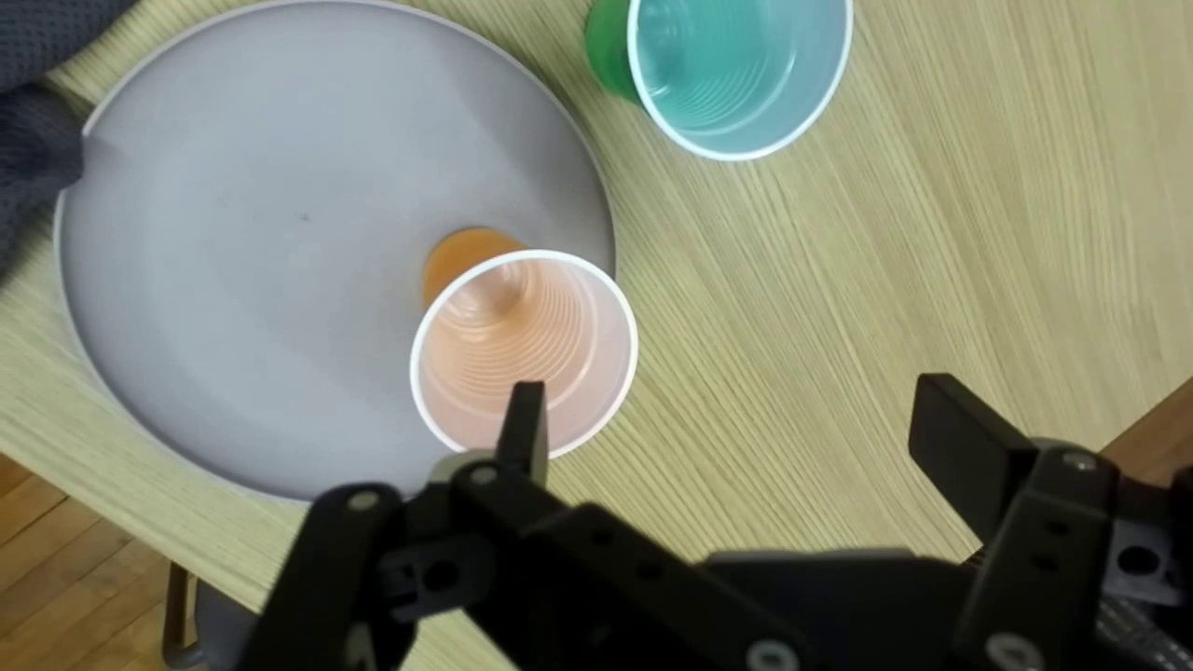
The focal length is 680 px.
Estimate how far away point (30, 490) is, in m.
1.112
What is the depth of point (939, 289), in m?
0.476
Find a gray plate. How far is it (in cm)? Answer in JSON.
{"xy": [329, 131], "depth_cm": 32.5}
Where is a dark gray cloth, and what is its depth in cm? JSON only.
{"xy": [47, 26], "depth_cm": 26.5}
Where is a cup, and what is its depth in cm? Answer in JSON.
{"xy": [527, 318], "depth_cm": 36.0}
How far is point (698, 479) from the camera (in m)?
0.477
